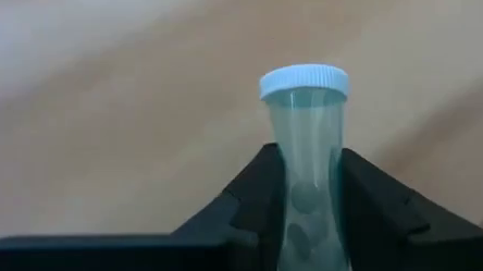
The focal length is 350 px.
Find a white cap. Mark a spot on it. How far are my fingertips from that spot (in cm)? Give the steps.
Where the fingertips would meet: pixel (309, 161), depth ~ 11.0 cm
White cap: pixel (299, 75), depth ~ 9.1 cm
Forward = object depth - fingertip depth = 9.1 - 11.0 = -1.9 cm
Right of the fingertips ~ -0.4 cm
Down from the fingertips ~ -2.5 cm
Total distance = sqrt(forward**2 + right**2 + down**2) = sqrt((-1.9)**2 + (-0.4)**2 + (-2.5)**2) = 3.2 cm
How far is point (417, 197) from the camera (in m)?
0.072
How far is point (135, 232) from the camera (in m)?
0.122
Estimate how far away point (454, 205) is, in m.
0.133
